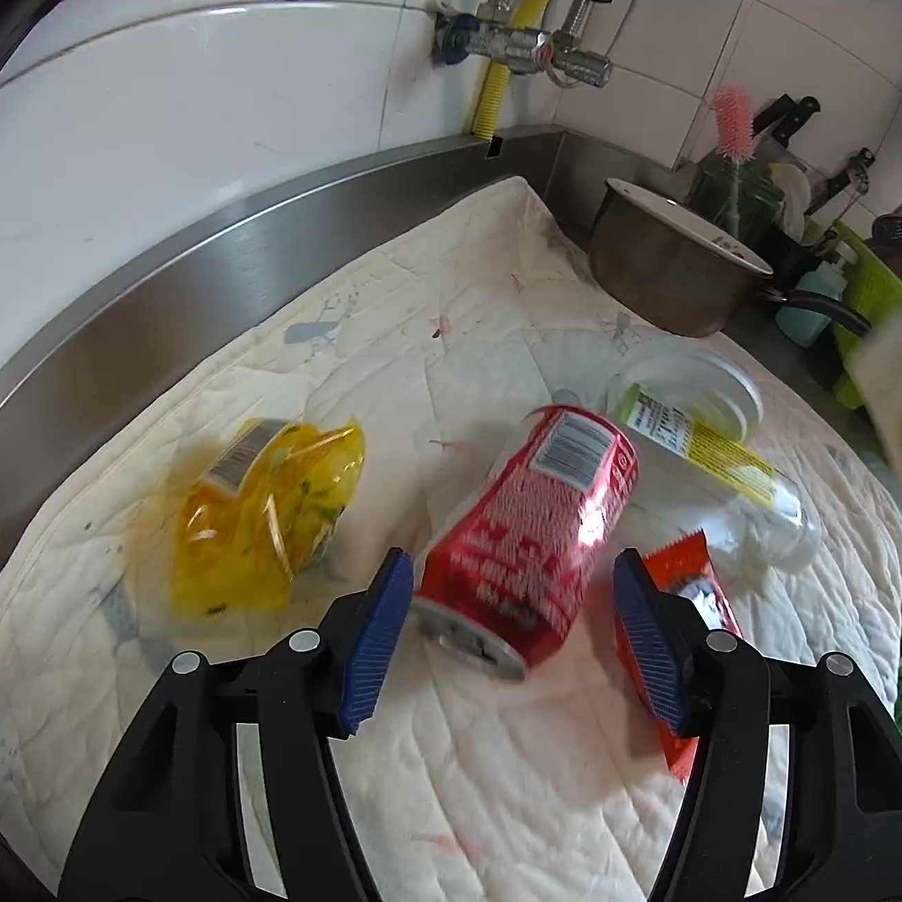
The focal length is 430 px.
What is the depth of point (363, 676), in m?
0.07
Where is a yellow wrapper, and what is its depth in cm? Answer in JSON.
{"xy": [266, 527], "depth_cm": 13.9}
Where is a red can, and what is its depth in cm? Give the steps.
Pixel: (538, 531)
Opposite edges: (470, 504), (593, 569)
Span in pixels = sqrt((593 - 470)^2 + (569 - 504)^2) = 139 px
Actual span ≈ 5.0 cm
Distance = focal length * actual span / span in pixels = 430 * 5.0 / 139 = 15.5 cm
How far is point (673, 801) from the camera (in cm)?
14.2
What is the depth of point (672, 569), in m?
0.20
